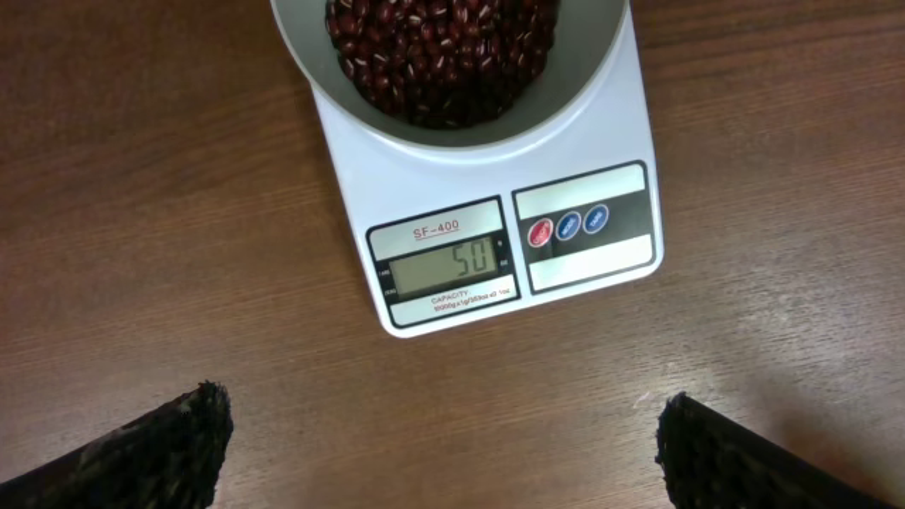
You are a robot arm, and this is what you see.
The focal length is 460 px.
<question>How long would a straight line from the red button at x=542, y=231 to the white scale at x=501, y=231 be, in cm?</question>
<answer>2.1 cm.</answer>
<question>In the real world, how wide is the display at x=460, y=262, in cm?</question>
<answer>1.8 cm.</answer>
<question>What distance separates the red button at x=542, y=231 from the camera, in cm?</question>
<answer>23.1 cm.</answer>
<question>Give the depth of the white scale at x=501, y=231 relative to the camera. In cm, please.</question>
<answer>22.9 cm.</answer>
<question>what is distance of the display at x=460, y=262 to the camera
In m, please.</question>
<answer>0.231 m.</answer>
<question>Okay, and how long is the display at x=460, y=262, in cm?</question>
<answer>5.2 cm.</answer>
